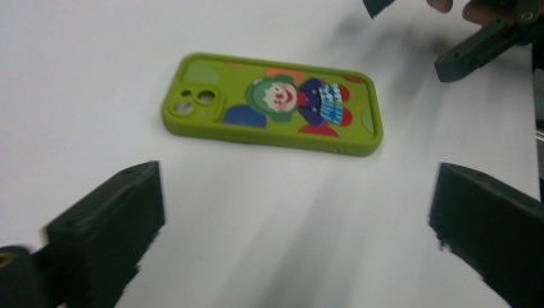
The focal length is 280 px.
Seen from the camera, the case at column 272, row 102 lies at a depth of 199 millimetres.
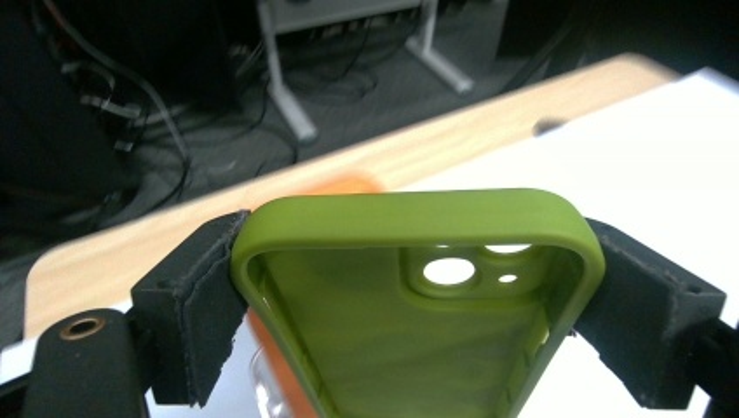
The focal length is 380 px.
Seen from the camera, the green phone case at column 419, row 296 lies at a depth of 91 millimetres.
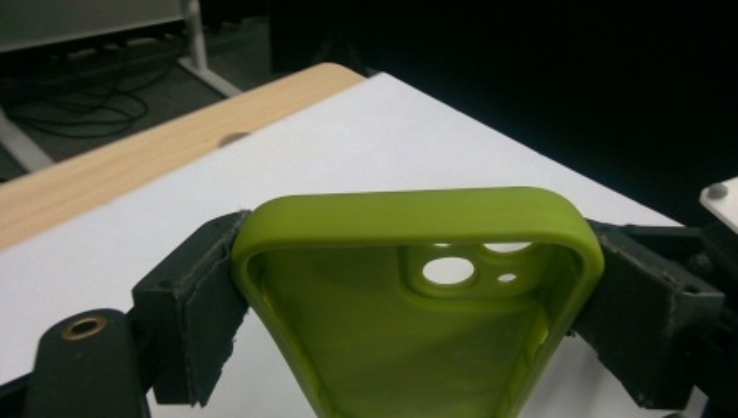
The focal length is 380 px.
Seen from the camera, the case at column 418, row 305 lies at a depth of 92 millimetres.
